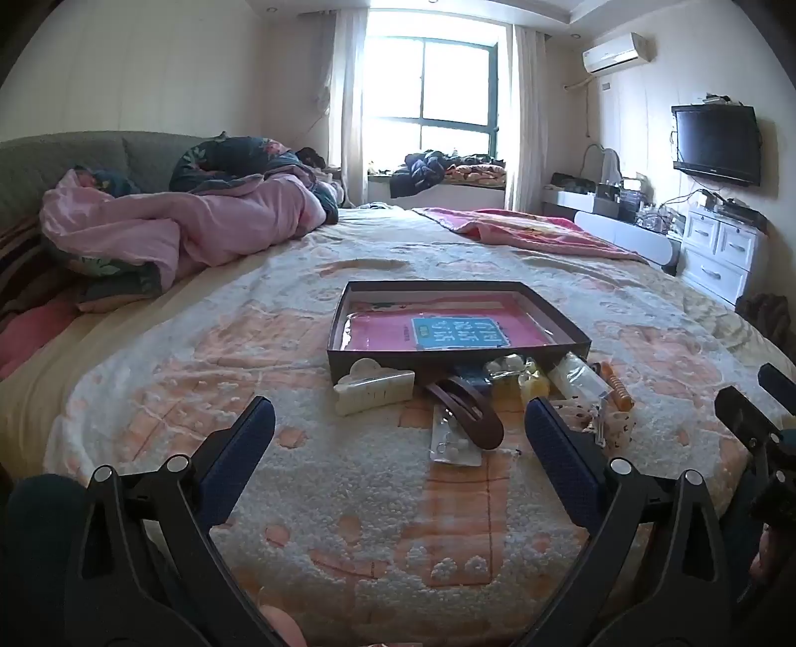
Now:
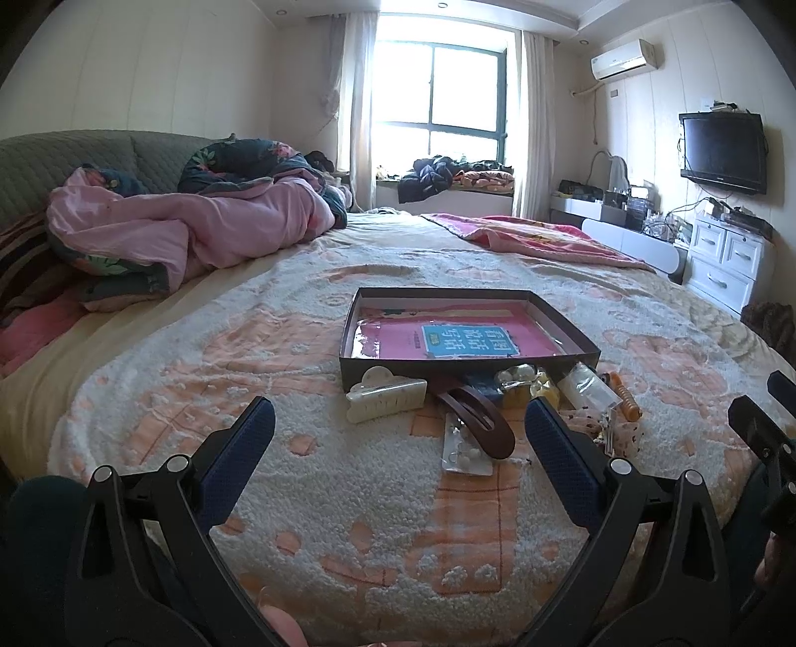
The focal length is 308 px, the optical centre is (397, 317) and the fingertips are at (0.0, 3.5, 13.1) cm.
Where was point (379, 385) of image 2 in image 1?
[367, 377]
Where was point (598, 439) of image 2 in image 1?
[588, 428]
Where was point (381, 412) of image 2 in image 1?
[369, 404]
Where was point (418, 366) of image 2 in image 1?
[406, 357]
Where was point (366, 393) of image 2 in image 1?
[353, 385]
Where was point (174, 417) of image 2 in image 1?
[166, 414]
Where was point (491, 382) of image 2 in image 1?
[479, 373]
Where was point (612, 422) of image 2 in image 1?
[602, 412]
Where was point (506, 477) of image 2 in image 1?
[495, 467]
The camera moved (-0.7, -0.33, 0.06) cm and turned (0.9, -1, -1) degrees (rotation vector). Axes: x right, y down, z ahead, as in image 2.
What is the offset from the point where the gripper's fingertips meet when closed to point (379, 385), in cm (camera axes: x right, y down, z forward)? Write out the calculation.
Match in image 1: (367, 377)
Lens distortion: small
Corrected for the turn = (367, 377) rotated by (-0.9, 1, 1) degrees = (371, 381)
Disparity in x = 371 − 379 = -8 px, too small to triangulate
Estimated depth ≈ 27.2 cm
Right of the camera ≈ -1.6 cm
Down from the camera ≈ 6.2 cm
Offset = (right, down, depth) − fingertips = (-1.6, 6.2, 27.2) − (0.0, 3.5, 13.1) = (-1.6, 2.7, 14.1) cm
Would closing now pinch that exact spot? no
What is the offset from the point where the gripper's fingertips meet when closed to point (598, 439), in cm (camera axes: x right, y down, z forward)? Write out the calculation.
Match in image 1: (588, 428)
Lens distortion: too large to triangulate
Estimated depth ≈ 18.7 cm
Right of the camera ≈ 15.6 cm
Down from the camera ≈ 9.4 cm
Offset = (right, down, depth) − fingertips = (15.6, 9.4, 18.7) − (0.0, 3.5, 13.1) = (15.6, 5.9, 5.6) cm
Would closing now pinch that exact spot? no
